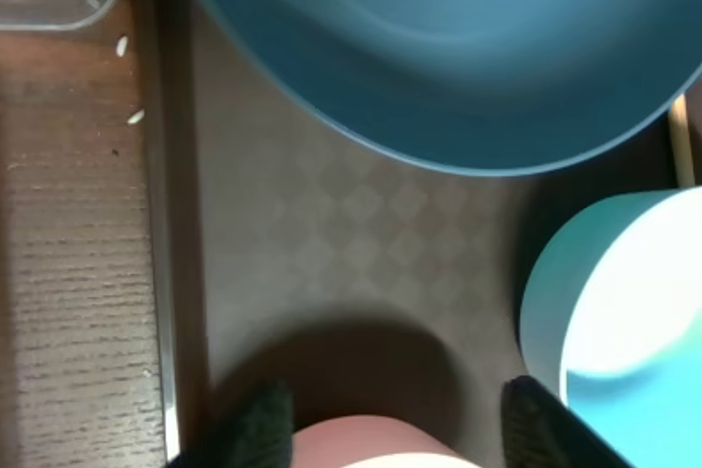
Work out how far the gripper fingertips are from the brown serving tray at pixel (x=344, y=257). Answer in a sentence. -> Distance is 11.7 cm.
